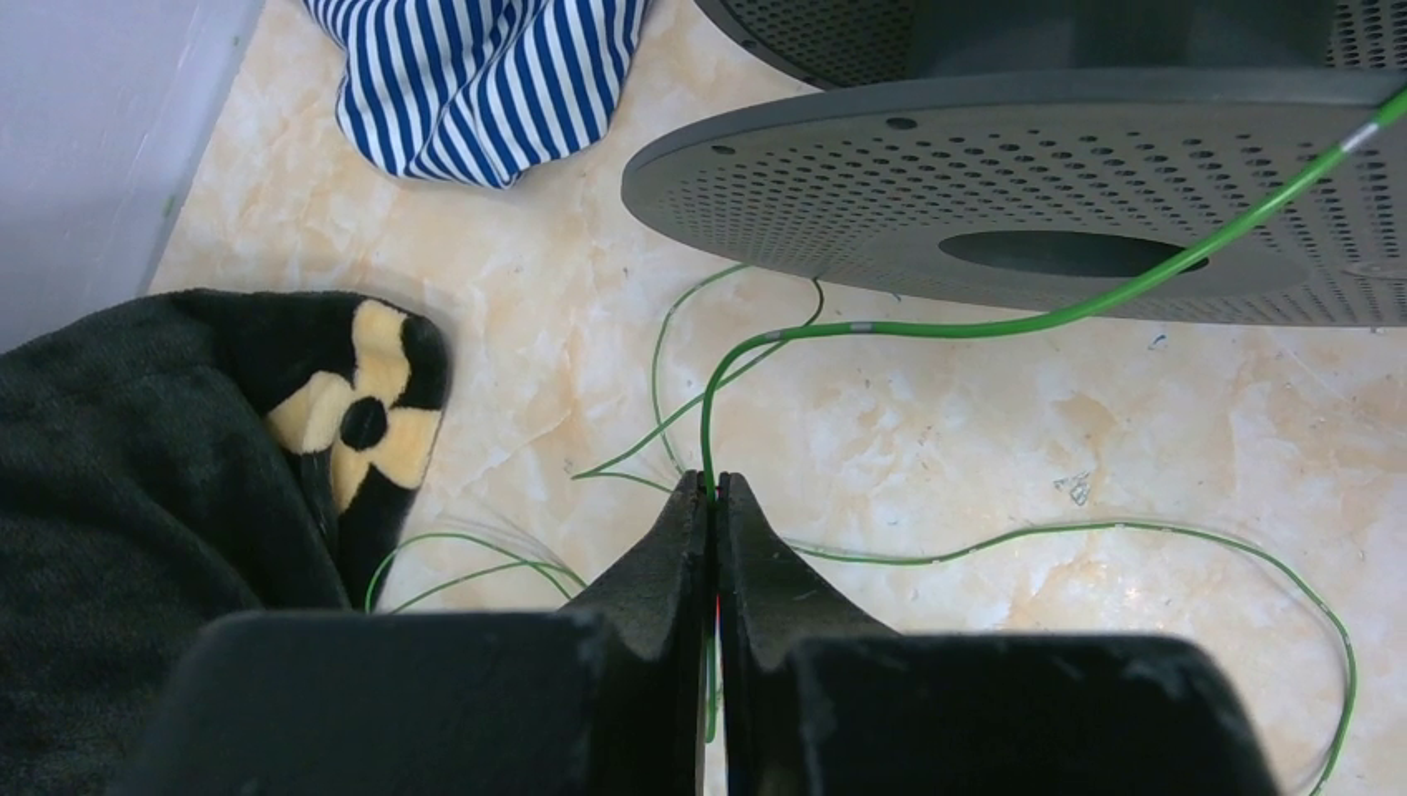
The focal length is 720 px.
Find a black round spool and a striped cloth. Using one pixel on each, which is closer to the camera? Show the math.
Black round spool: pixel (1004, 189), depth ≈ 10.9 cm
Striped cloth: pixel (481, 82), depth ≈ 28.0 cm
Compare the depths: 10.9 < 28.0
Closer to the camera: black round spool
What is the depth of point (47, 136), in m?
0.348
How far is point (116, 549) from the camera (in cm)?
27.0
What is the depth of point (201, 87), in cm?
37.8
